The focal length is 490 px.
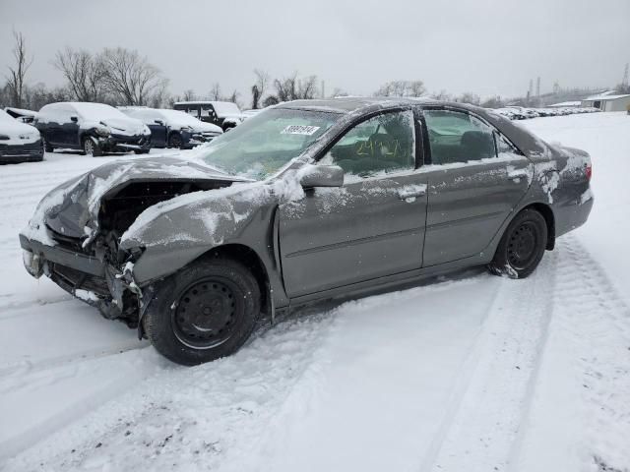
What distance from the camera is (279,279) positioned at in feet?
10.2

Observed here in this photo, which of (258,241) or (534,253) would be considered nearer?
(258,241)

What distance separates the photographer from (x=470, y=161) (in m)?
3.95

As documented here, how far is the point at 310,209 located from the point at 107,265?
4.19 ft

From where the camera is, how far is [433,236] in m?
3.73

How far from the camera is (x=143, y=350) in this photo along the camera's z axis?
10.3ft

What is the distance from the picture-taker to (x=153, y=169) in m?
3.09

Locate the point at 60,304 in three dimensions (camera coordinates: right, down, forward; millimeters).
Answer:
(-1950, 524, 3725)

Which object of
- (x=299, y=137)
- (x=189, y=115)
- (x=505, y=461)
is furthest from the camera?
(x=189, y=115)

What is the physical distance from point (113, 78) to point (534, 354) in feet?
225

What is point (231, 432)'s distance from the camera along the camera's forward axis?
2.40 meters

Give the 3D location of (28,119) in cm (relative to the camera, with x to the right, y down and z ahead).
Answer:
(-1033, -420, 1750)

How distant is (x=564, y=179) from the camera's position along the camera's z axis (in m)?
4.48

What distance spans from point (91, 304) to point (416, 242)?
230cm

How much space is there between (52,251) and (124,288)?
786 mm

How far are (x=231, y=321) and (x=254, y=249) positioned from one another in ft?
1.59

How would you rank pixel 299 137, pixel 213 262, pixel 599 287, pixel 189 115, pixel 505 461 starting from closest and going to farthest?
pixel 505 461
pixel 213 262
pixel 299 137
pixel 599 287
pixel 189 115

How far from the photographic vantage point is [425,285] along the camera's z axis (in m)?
4.29

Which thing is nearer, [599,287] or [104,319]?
[104,319]

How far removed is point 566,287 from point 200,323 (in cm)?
316

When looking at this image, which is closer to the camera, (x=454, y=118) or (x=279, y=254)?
(x=279, y=254)

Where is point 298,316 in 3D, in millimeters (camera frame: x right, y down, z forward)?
(-123, 609, 3689)

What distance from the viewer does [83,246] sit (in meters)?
2.97
